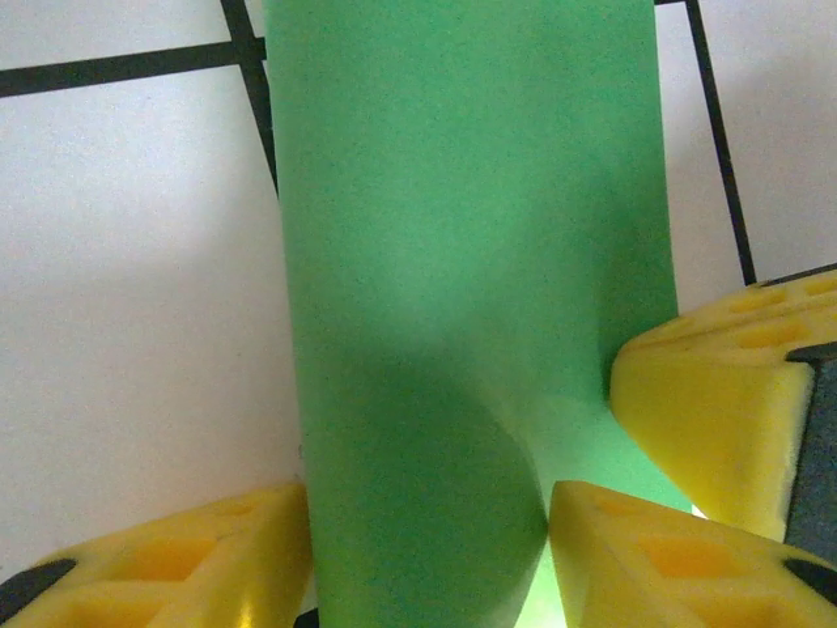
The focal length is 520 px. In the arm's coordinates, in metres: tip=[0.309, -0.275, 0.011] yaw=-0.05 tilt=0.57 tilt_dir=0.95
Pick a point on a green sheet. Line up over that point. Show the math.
Green sheet: pixel (472, 177)
Spot straight below the gripper: (424, 505)
Error right in the picture ≈ 0.008 m
Error up in the picture ≈ 0.059 m
Picture right, in the arm's axes = (cos(yaw), sin(yaw)) = (cos(-0.05), sin(-0.05)) = (0.999, -0.050)
Picture up, in the arm's axes = (-sin(yaw), cos(yaw)) = (0.050, 0.999)
Move = error right × picture right + error up × picture up = 0.008 × (0.999, -0.050) + 0.059 × (0.050, 0.999) = (0.011, 0.059) m
Goal = tip + move = (0.309, -0.275) + (0.011, 0.059) = (0.320, -0.216) m
Length of the move = √(0.011² + 0.059²) = 0.060 m
Lined up before the move (within 0.02 m)? 0.060 ≥ 0.02, so no
